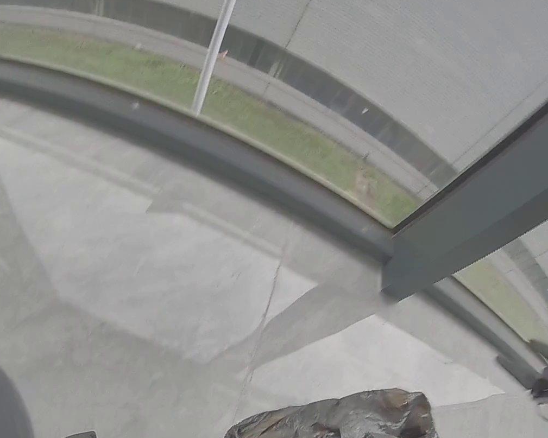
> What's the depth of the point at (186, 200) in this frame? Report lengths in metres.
Depth: 0.553 metres.
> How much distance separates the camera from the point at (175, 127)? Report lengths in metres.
0.604 metres or so.
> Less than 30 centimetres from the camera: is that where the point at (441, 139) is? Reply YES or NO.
NO
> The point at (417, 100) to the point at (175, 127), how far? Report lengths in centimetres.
It's about 48.6 centimetres.
